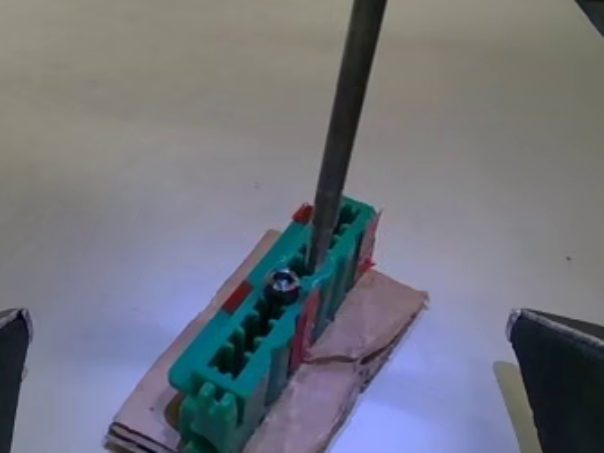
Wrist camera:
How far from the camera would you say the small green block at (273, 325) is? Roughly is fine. Roughly 10 centimeters.
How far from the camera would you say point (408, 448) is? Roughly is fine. Roughly 10 centimeters.
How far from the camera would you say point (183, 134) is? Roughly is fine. Roughly 15 centimeters.
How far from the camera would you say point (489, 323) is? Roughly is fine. Roughly 12 centimeters.
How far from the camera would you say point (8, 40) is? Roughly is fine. Roughly 18 centimeters.
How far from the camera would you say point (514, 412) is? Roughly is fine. Roughly 11 centimeters.
